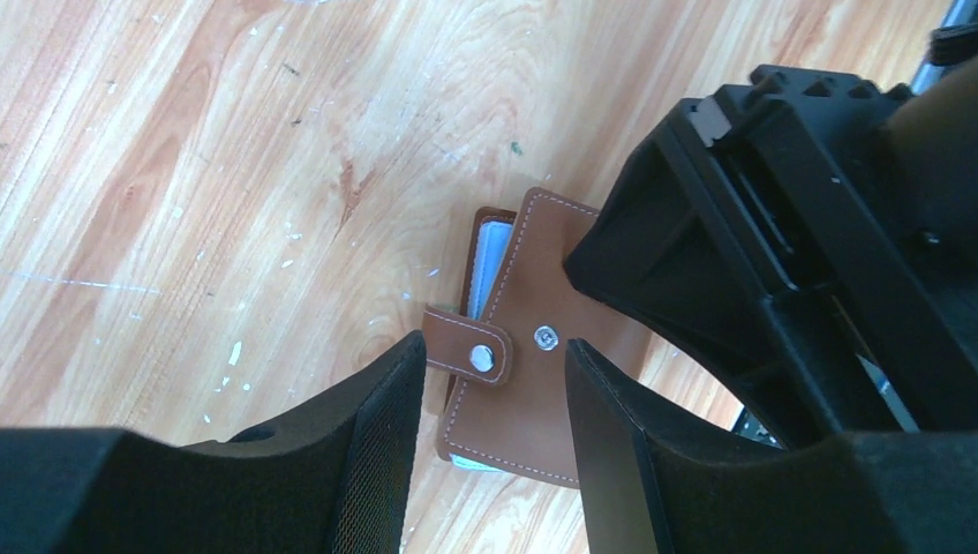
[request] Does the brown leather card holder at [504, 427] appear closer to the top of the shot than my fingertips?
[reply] no
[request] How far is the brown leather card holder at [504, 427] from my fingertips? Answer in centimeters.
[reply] 5.1
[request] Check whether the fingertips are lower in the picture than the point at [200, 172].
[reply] yes
